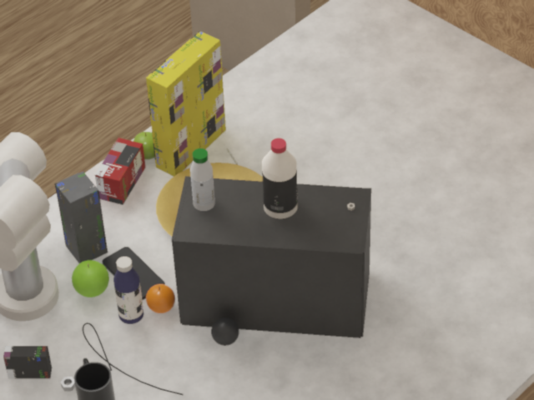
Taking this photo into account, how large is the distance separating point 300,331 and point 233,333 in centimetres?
14.3

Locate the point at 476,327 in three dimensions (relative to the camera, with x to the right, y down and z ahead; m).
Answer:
(0.427, 0.259, 3.312)

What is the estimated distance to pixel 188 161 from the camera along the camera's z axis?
11.996ft

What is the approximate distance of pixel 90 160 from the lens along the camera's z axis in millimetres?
4906

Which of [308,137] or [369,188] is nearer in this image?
[369,188]

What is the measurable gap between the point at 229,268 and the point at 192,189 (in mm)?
171

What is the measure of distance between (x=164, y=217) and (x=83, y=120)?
61.57 inches

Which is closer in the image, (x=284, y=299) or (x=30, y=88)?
(x=284, y=299)

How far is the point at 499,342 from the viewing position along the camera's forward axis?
10.772 ft

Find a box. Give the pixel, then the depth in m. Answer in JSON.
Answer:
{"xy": [186, 102], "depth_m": 3.539}

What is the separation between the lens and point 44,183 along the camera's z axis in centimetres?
484.3

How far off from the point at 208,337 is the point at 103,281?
0.822 ft

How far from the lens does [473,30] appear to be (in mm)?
3936

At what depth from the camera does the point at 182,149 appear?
3.609 metres

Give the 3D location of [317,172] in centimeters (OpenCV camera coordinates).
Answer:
(11.3, -6.1, 363.6)

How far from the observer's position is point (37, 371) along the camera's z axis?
10.614 feet

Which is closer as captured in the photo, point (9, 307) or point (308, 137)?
point (9, 307)

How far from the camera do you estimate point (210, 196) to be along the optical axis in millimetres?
3190
